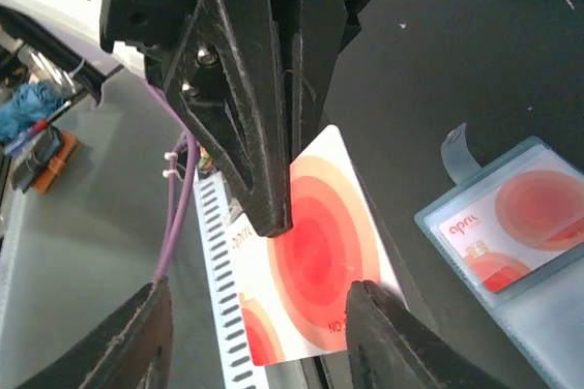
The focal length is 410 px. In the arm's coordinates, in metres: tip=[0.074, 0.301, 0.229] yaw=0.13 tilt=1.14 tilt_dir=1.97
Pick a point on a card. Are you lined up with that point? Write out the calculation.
Card: at (295, 275)
Going straight down, the gripper lands at: (309, 326)
Error right in the picture ~ -0.002 m
Error up in the picture ~ 0.014 m
Picture right, in the arm's axes = (cos(yaw), sin(yaw)) = (cos(0.13), sin(0.13)) = (0.992, 0.130)
Picture up, in the arm's axes = (-sin(yaw), cos(yaw)) = (-0.130, 0.992)
Move = error right * picture right + error up * picture up = -0.002 * (0.992, 0.130) + 0.014 * (-0.130, 0.992) = (-0.004, 0.014) m
New position = tip + move = (0.074, 0.301) + (-0.004, 0.014) = (0.070, 0.315) m
Length of the move = sqrt((-0.004)**2 + 0.014**2) = 0.015 m
Lined up (within 0.02 m)? 0.015 < 0.02, so yes
